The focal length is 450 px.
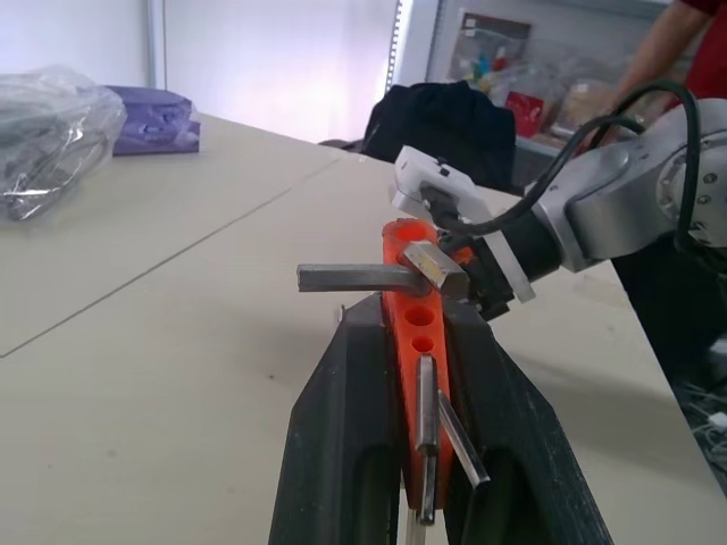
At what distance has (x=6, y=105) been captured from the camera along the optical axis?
1.202 feet

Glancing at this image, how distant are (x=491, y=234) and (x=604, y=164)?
7.4cm

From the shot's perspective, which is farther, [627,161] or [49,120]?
[49,120]

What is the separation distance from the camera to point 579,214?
0.795 ft

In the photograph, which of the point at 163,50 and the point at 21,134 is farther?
the point at 163,50

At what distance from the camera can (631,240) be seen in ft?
0.78

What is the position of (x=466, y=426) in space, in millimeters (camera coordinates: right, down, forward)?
(14, 21, 63)

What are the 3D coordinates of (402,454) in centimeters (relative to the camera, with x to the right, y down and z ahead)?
(0.5, 2.5, 6.1)

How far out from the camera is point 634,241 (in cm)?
23.8

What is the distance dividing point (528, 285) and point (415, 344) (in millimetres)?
203

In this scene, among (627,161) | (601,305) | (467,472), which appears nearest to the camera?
(467,472)

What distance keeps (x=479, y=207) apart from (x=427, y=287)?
18.6 cm

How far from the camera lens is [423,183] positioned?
24.2 centimetres

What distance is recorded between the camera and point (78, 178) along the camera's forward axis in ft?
1.26

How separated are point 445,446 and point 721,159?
0.23 m

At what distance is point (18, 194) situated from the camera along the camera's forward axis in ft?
1.11

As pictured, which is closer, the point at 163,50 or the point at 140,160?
the point at 140,160

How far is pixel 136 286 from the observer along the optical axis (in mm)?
302

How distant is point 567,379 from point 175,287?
0.907 feet

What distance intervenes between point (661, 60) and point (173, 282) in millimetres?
1087

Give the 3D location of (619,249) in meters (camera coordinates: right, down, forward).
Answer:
(0.139, -0.014, 0.242)

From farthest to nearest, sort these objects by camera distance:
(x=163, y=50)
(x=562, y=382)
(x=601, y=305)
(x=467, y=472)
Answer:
(x=163, y=50) > (x=601, y=305) > (x=562, y=382) > (x=467, y=472)

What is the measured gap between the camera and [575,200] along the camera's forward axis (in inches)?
9.57
